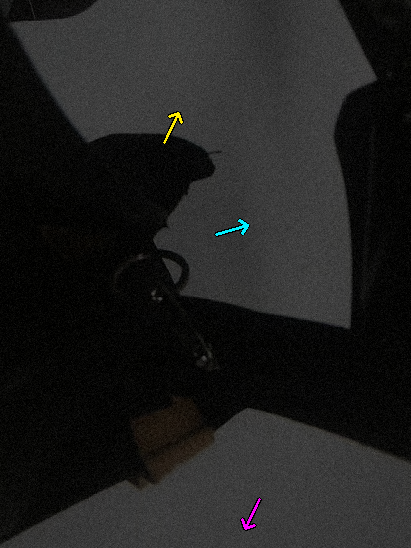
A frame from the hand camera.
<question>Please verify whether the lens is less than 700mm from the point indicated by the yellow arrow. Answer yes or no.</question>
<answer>yes</answer>
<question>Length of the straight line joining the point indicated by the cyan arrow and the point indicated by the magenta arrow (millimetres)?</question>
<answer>276</answer>
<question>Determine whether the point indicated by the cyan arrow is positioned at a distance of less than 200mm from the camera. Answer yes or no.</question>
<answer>no</answer>
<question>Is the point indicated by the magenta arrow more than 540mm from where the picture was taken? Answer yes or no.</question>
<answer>no</answer>
